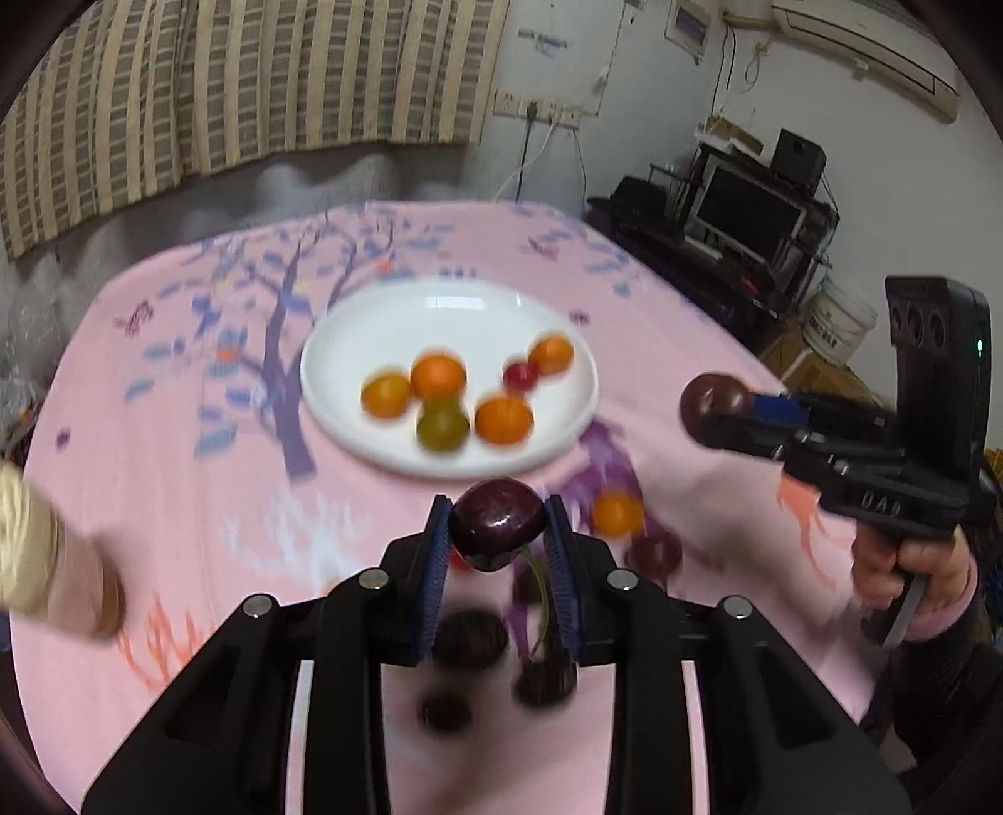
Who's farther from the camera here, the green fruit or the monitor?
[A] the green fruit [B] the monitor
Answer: [B] the monitor
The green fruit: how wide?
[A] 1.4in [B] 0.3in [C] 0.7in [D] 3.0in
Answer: [A] 1.4in
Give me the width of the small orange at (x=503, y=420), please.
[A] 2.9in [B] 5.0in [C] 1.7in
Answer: [C] 1.7in
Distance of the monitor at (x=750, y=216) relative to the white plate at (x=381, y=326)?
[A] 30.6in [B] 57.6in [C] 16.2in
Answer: [B] 57.6in
